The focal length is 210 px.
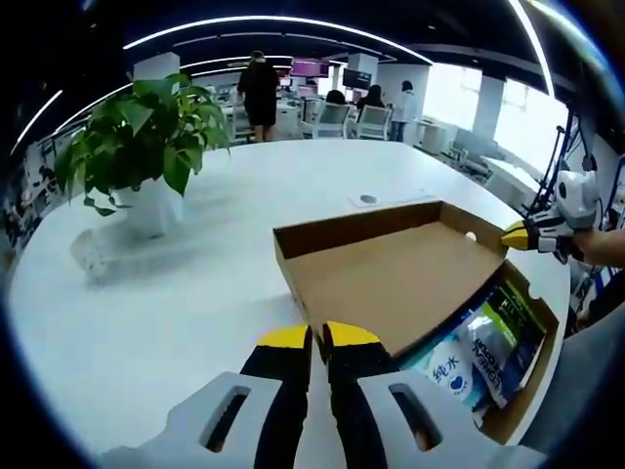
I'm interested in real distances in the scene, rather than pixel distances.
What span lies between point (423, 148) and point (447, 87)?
2051 millimetres

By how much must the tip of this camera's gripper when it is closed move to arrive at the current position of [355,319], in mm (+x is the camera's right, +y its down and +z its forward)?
(32, 20, 32)

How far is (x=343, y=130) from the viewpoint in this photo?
2.47 m

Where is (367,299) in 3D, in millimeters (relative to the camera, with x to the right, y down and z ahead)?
(42, 59, 175)

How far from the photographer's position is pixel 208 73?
418.9 cm

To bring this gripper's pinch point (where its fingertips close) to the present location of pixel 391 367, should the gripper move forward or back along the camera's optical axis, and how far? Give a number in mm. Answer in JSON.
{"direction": "back", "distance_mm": 60}

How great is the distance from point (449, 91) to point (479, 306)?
5998 mm

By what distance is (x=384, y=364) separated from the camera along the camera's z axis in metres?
0.07

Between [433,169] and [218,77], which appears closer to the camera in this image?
[433,169]

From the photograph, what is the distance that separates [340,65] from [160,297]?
26.127 feet

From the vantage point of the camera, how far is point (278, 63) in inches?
188.09

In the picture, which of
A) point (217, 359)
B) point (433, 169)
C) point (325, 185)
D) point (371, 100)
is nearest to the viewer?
point (217, 359)

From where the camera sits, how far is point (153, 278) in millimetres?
249

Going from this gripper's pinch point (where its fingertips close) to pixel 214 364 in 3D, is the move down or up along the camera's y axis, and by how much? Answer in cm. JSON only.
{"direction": "down", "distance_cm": 9.9}

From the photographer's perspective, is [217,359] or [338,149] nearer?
[217,359]

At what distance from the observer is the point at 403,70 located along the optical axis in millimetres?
4518

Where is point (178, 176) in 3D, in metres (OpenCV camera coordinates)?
(-0.193, -0.077, 0.225)

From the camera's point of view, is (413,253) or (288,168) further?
(288,168)

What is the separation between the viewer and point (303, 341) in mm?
89

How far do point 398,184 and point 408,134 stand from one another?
4.11 metres

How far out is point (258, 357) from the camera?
74 mm

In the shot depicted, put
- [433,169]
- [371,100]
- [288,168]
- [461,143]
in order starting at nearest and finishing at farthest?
1. [288,168]
2. [433,169]
3. [371,100]
4. [461,143]

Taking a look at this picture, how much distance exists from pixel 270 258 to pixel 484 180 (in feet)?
13.47

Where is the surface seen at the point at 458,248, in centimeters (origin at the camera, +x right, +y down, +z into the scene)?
(19.1, 2.2, 23.9)

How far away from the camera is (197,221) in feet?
1.23

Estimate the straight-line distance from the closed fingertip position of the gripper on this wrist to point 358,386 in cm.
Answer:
7.1

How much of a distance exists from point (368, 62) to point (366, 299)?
291.49 inches
